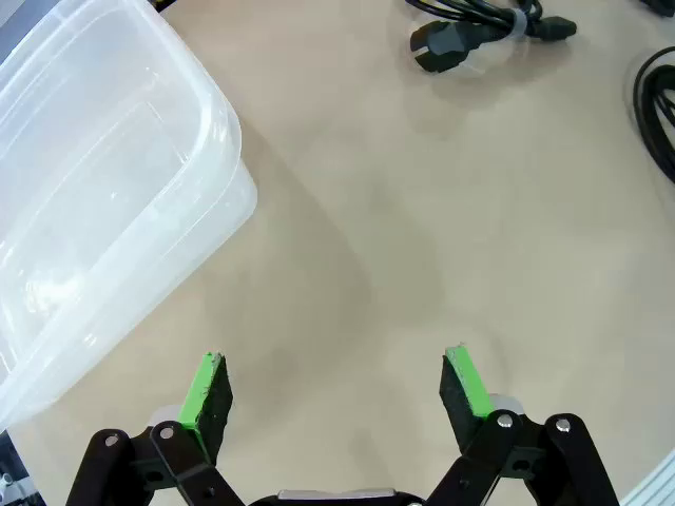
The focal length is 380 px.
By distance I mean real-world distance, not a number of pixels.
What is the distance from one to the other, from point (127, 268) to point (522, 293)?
9.05 inches

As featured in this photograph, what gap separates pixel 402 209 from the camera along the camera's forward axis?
0.247 meters

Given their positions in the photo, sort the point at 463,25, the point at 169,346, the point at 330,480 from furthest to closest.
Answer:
the point at 169,346
the point at 330,480
the point at 463,25

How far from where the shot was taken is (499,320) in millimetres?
231

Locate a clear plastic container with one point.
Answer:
(211,116)

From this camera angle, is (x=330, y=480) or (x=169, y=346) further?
(x=169, y=346)

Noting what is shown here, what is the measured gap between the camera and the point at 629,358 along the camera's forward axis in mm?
214

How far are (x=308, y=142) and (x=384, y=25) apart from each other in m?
0.119

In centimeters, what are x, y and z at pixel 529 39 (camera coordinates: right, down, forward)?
(15.8, -18.1, 24.8)

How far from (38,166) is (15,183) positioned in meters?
0.030

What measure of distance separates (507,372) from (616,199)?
0.152 m

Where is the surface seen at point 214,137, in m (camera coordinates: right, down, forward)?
(-0.049, -0.050, 0.144)

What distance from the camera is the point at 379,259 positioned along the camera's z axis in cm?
24.5

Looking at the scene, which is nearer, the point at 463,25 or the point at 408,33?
the point at 463,25

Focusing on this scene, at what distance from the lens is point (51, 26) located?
6.98 inches

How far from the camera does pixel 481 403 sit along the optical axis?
105 millimetres

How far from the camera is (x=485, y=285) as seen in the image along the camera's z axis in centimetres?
23.5

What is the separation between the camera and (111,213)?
266mm
